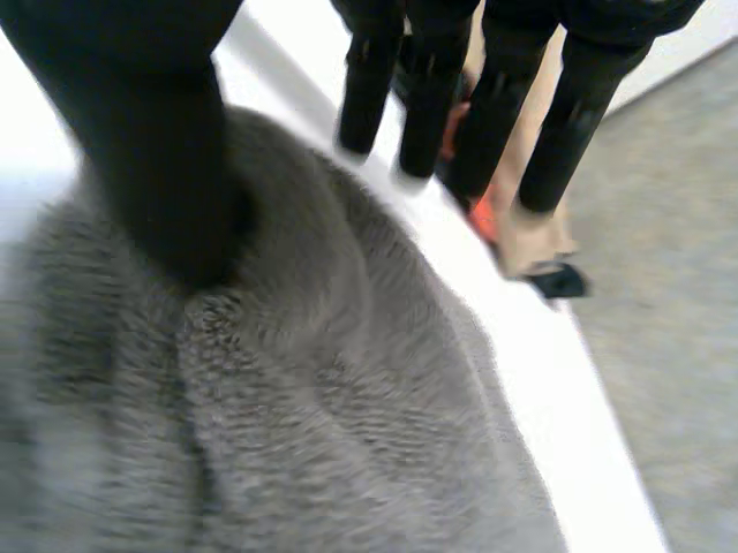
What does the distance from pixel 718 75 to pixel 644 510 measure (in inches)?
26.25

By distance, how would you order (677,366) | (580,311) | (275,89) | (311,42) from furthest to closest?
(580,311) → (677,366) → (311,42) → (275,89)

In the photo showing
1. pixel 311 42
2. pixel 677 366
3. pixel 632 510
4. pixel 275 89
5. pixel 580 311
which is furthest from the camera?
pixel 580 311

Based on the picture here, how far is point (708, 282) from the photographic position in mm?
611

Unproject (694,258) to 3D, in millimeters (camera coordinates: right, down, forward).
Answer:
(465, -20, 634)

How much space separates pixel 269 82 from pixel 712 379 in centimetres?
62.5

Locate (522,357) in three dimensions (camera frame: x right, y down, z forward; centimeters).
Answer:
(14.5, 7.8, 41.6)

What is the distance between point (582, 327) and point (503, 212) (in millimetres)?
343

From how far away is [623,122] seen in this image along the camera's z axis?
31.34 inches

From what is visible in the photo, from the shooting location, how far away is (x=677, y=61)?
2.451 ft

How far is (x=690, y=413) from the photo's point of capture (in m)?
0.568

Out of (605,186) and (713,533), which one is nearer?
(713,533)

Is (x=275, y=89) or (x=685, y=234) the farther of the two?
(x=685, y=234)

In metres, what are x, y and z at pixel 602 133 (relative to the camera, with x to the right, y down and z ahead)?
(0.429, -0.253, 0.814)

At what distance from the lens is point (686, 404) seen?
22.59 inches

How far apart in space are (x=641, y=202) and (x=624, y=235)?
62 millimetres

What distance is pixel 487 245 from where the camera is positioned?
0.485 metres

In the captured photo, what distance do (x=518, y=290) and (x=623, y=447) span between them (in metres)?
0.272

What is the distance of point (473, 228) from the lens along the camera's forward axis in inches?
18.65

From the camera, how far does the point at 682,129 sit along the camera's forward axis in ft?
2.361

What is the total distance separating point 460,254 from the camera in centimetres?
41.0

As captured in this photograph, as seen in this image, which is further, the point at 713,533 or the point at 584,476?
the point at 713,533

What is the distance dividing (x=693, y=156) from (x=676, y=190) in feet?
0.202
